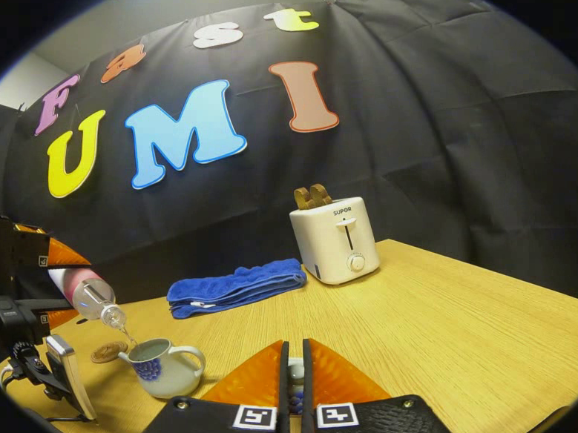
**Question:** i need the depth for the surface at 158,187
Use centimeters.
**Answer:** From the viewpoint of this photo, the surface at 158,187 is 63.3 cm away.

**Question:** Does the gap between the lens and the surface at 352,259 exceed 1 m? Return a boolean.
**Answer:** False

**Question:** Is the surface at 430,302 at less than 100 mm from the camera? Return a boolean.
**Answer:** False

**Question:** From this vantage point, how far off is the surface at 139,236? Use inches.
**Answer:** The depth of the surface at 139,236 is 24.6 in.

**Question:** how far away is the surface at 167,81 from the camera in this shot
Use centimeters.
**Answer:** In this image, the depth of the surface at 167,81 is roughly 65.0 cm.

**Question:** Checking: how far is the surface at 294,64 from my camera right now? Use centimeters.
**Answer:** In this image, the depth of the surface at 294,64 is roughly 69.9 cm.

